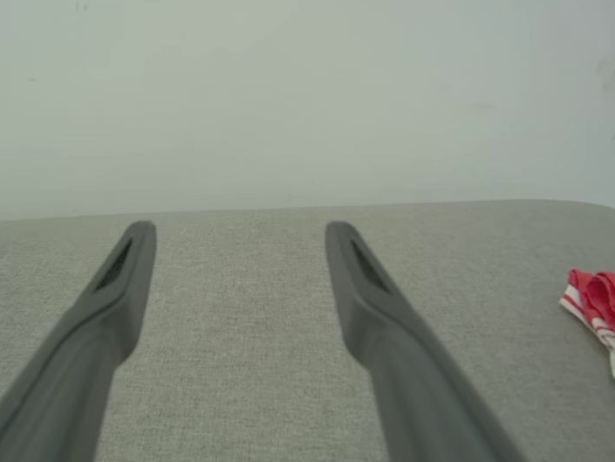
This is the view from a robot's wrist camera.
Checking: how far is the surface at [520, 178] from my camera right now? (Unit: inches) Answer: It's roughly 26.9 inches from the lens.
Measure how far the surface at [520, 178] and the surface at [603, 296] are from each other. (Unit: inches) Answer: 16.1 inches
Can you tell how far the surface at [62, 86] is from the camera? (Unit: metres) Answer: About 0.589 metres from the camera.
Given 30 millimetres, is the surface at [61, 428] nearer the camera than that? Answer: No
